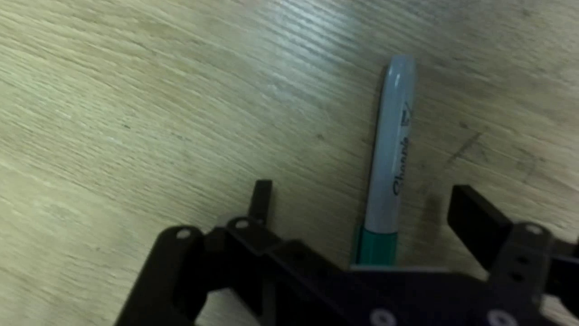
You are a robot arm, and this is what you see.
1. Tell me the distance between the camera and the spot at pixel [533, 36].
around 16.4 centimeters
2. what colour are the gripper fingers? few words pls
Black
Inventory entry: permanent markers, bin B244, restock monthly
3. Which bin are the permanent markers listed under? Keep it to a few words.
Bin B244
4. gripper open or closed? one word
Open
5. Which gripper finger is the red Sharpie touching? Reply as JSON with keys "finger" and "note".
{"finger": null, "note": "The Sharpie isn't red, it's grey and teal green, and it sits between the fingers without visibly touching either."}
6. Quick check: how far is the spot at pixel [523, 117] from the marker at [390, 154]?
around 7.3 centimeters
7. Report the depth value at the marker at [390, 154].
around 16.3 centimeters
